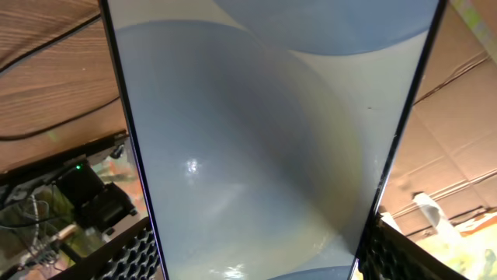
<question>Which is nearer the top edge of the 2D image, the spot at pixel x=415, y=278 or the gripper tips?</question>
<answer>the gripper tips</answer>
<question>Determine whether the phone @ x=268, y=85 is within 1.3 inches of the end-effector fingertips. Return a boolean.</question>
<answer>false</answer>
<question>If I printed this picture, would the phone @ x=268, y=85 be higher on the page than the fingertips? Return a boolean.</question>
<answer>true</answer>
